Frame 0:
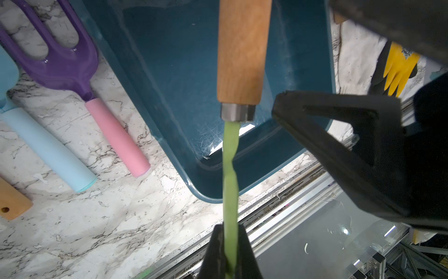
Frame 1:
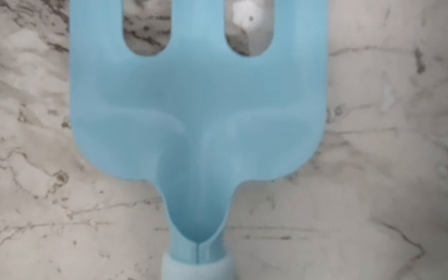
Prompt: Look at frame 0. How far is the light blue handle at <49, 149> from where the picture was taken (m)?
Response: 0.175 m

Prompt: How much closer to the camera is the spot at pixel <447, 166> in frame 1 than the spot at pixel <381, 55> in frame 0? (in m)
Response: 0.250 m

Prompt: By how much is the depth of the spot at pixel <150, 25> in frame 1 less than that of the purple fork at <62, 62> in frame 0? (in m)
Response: 0.076 m

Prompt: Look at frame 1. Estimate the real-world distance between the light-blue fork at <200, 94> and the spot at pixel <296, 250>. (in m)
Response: 0.052 m

